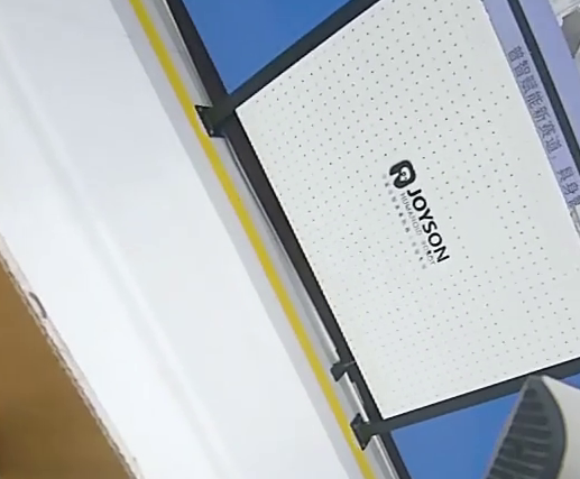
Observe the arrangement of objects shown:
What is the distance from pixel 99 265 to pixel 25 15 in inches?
31.43

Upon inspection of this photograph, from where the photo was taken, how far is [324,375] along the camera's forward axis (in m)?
2.250

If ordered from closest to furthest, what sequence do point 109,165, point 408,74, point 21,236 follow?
point 21,236 < point 109,165 < point 408,74

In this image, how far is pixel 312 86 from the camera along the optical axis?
2.314 metres

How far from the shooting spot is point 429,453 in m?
2.248

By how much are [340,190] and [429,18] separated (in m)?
0.687

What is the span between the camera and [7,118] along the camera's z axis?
53.67 inches

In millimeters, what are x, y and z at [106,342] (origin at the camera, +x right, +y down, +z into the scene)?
(-469, 265, 1276)

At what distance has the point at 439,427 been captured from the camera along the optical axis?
2.225 meters

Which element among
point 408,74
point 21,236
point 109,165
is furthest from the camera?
point 408,74

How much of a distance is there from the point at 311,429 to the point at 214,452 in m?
0.602

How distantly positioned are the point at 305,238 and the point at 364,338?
1.648 feet

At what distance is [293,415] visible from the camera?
73.39 inches

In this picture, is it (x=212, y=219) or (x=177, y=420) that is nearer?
(x=177, y=420)

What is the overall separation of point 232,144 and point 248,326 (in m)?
0.929

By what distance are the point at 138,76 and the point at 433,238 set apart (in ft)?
4.109

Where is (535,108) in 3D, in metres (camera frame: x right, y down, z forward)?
(0.832, -0.433, 2.031)

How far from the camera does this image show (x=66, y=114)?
1576 mm

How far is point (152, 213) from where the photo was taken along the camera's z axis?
5.590ft

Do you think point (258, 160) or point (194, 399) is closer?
point (194, 399)

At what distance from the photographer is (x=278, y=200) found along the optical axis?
7.947ft

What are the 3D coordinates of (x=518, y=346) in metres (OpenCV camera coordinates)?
(0.865, 0.428, 2.086)

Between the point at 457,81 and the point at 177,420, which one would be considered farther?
the point at 457,81
